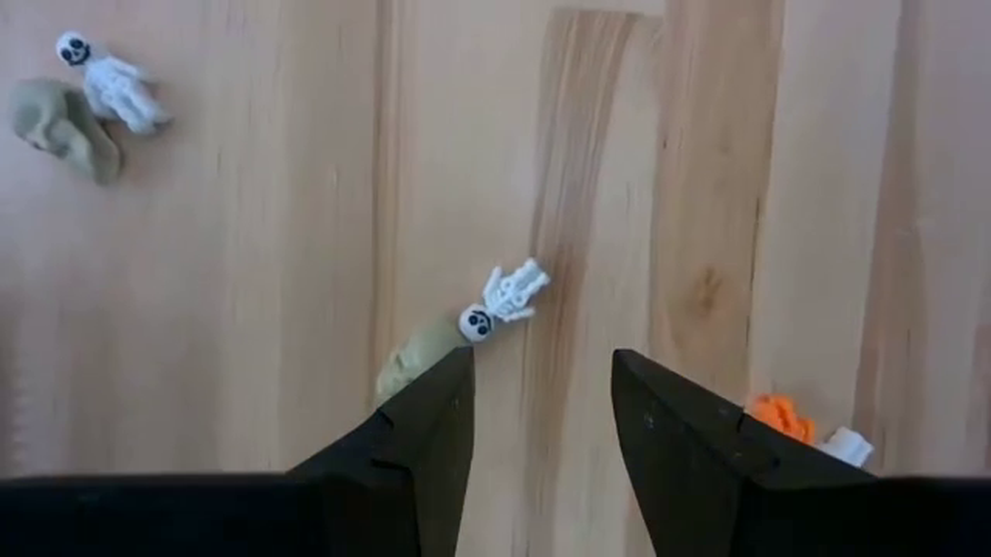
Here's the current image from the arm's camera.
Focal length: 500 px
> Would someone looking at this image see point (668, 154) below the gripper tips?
No
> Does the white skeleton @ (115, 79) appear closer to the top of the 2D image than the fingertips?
Yes
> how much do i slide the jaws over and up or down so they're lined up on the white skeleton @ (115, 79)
Left 5.3 inches and up 2.5 inches
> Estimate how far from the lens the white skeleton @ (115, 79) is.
About 6.3 inches
